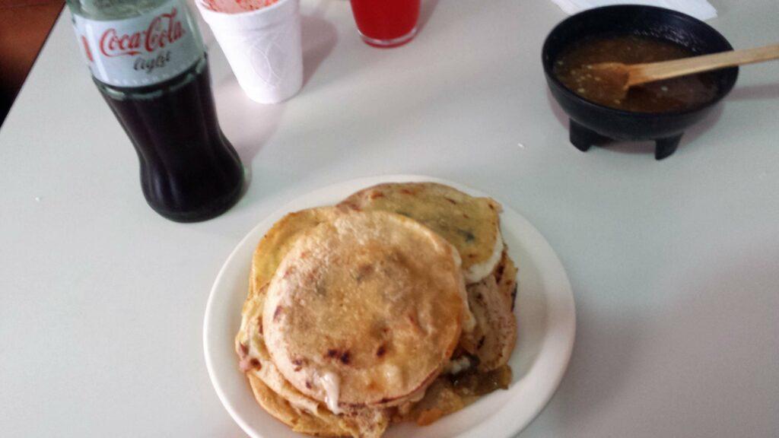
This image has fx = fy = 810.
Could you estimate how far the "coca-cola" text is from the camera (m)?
0.44m.
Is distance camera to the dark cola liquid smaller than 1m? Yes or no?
Yes.
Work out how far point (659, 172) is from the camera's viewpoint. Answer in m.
0.55m.
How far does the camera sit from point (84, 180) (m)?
0.58m.
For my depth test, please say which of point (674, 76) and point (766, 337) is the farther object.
Point (674, 76).
